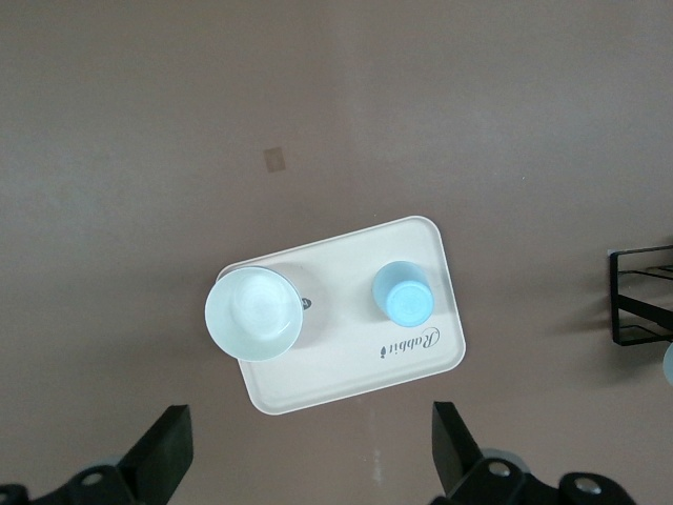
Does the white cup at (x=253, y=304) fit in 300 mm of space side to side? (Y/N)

Y.

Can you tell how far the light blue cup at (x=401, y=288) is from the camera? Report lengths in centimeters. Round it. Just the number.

46

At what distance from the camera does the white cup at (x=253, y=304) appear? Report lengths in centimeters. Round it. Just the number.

54

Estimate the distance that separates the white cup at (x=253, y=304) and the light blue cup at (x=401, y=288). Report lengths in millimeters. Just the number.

199

